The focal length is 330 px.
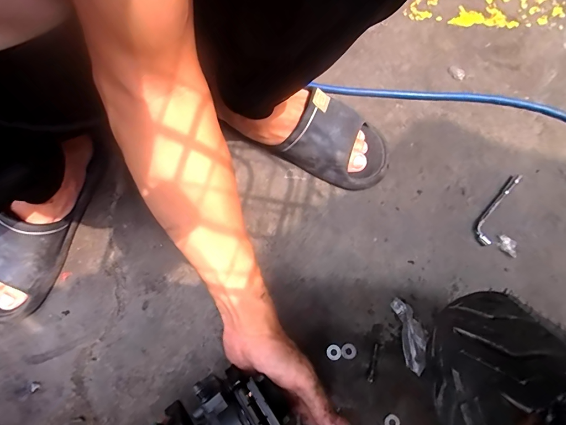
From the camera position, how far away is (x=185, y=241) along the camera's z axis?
1.001 feet

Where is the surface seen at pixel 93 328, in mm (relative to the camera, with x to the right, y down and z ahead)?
(-255, 155, 440)

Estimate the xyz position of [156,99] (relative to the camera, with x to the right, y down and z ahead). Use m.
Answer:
(-0.097, -0.086, 0.251)

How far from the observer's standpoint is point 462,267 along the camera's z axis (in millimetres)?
461

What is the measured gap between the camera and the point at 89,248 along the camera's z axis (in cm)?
46.8

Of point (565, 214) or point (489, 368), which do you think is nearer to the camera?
point (489, 368)

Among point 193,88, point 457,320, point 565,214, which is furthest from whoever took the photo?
point 565,214

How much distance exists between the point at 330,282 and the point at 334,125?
21.5cm

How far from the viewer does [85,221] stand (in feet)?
1.559

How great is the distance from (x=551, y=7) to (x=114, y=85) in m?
0.729

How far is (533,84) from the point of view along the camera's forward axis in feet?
1.793

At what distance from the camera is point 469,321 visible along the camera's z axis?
219 millimetres

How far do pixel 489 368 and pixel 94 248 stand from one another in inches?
18.79

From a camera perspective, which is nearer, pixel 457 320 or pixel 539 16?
pixel 457 320

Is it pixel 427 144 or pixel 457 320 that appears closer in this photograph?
pixel 457 320

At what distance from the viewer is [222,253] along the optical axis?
30.9 cm

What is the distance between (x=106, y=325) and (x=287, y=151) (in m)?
0.340

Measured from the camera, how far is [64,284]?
0.452 m

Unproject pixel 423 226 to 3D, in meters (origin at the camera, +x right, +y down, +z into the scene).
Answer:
(0.198, 0.019, 0.478)

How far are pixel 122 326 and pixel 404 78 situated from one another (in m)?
0.570

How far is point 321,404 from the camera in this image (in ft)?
0.991

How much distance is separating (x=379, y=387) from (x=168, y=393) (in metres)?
0.266

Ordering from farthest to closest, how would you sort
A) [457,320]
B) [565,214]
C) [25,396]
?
1. [565,214]
2. [25,396]
3. [457,320]
